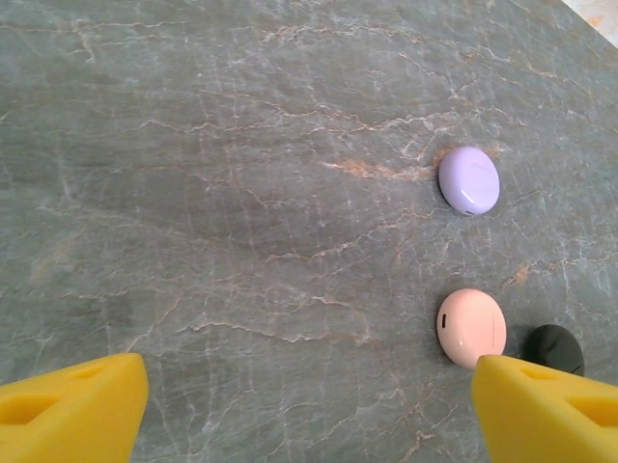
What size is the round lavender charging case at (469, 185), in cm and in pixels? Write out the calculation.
Actual span ≈ 4.7 cm
Opposite edges: (469, 147), (469, 214)
Apparent span = 214 - 147 = 67 px
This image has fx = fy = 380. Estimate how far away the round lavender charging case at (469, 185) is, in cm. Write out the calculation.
Depth = focal length * actual span / apparent span = 380 * 4.7 / 67 = 26.7 cm
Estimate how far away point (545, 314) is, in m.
0.297
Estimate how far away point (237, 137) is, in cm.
20.2
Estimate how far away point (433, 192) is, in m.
0.265
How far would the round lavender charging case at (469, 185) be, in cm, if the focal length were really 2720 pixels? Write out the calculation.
Depth = focal length * actual span / apparent span = 2720 * 4.7 / 67 = 190.8 cm
